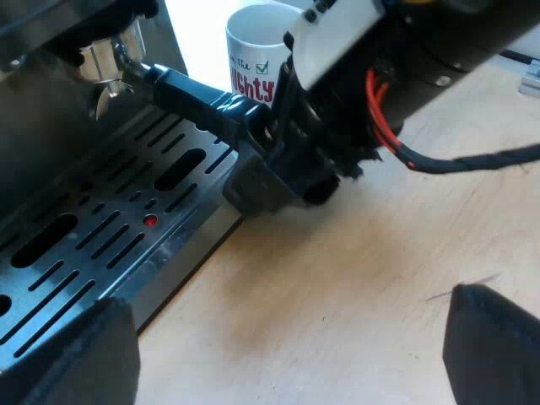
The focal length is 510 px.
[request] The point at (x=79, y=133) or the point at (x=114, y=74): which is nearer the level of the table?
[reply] The one that's lower is the point at (x=79, y=133).
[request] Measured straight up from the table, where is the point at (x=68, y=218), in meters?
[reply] Measured up from the table, the point at (x=68, y=218) is at 0.054 m.
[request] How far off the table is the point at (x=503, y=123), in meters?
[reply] Measured up from the table, the point at (x=503, y=123) is at 0.000 m.
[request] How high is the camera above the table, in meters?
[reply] The lens's height over the table is 0.354 m.
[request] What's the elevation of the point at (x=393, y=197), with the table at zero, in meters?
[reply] The point at (x=393, y=197) is 0.000 m above the table.
